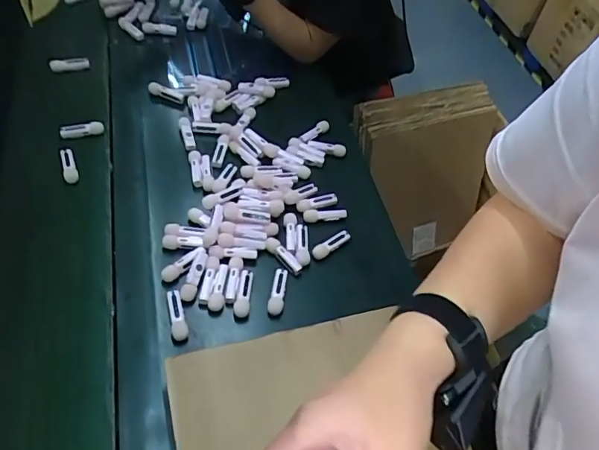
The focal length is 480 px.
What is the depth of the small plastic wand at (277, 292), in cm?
63.8
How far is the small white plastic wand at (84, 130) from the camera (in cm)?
78.2
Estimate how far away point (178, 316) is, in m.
0.60
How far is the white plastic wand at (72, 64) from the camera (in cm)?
88.2
